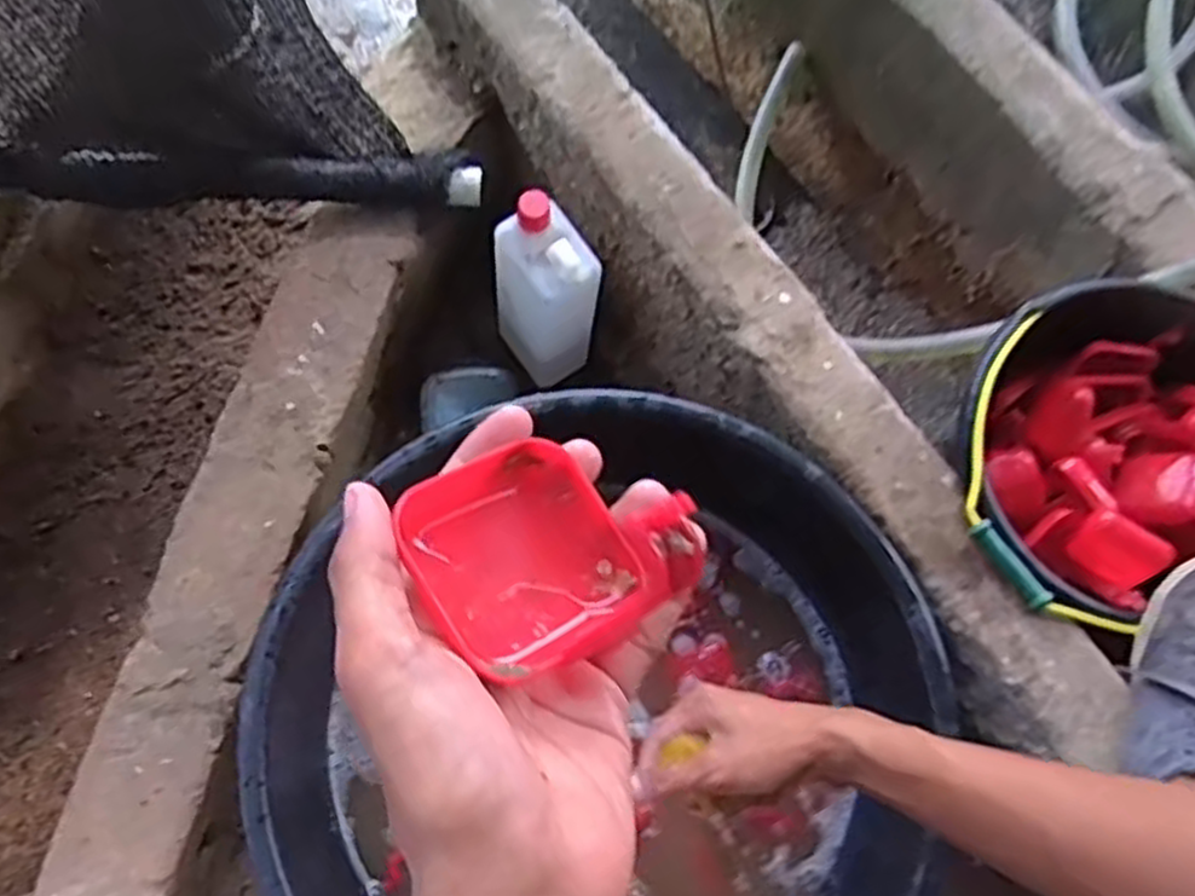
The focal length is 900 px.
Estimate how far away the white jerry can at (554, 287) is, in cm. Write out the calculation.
Edges: (535, 187), (546, 388)
True size ≈ 19.6 cm
Size in pixels = √((546 − 535)² + (388 − 187)²) = 201 px
Depth = focal length × true size / size in pixels = 900 × 19.6 / 201 = 87.8 cm
